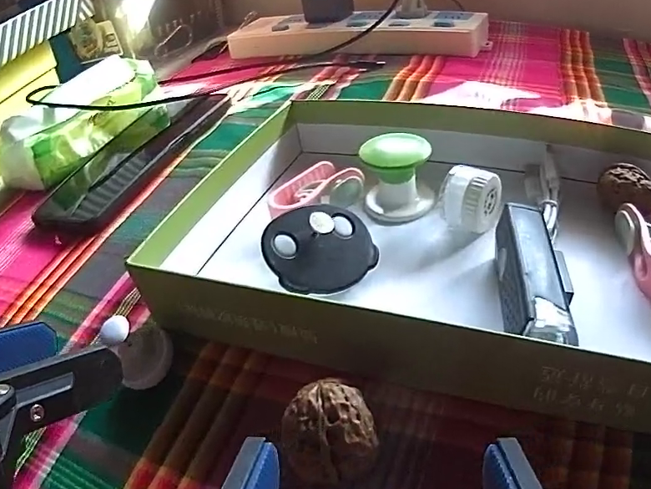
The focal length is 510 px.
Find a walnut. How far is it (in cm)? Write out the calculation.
Pixel: (330, 440)
Opposite edges: (312, 383), (340, 481)
Size in the image = √((340 - 312)² + (481 - 383)²) = 102 px
True size ≈ 2.8 cm
Depth = focal length · true size / size in the image = 510 · 2.8 / 102 = 14.0 cm
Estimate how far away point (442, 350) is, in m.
0.15
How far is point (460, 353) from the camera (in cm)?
14.8
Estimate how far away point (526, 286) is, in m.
0.16
